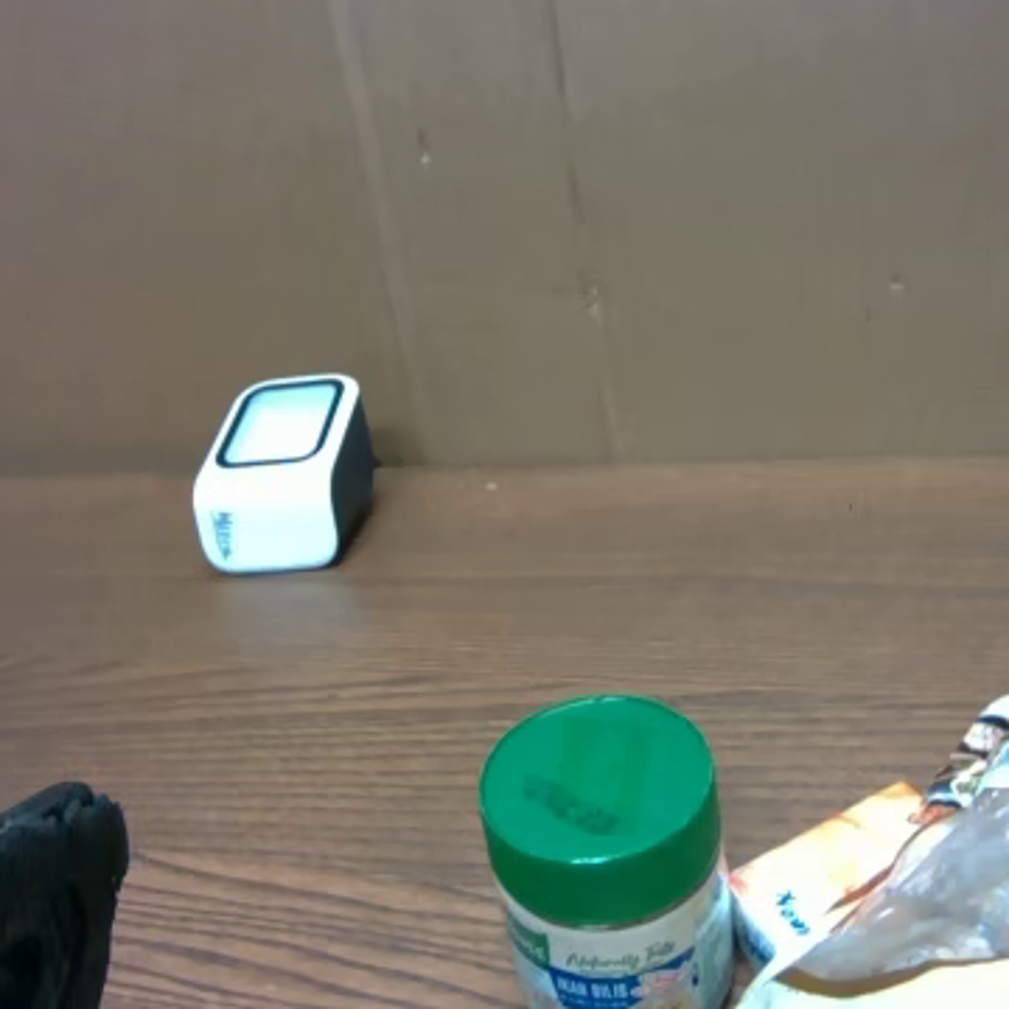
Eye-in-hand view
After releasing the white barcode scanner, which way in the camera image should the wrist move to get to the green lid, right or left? Right.
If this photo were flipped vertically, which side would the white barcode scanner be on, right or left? Left.
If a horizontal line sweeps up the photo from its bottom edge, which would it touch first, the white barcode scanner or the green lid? The green lid.
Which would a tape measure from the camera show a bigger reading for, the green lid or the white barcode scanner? The white barcode scanner.
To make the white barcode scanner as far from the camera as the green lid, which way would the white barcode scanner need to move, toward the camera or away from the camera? Toward the camera.
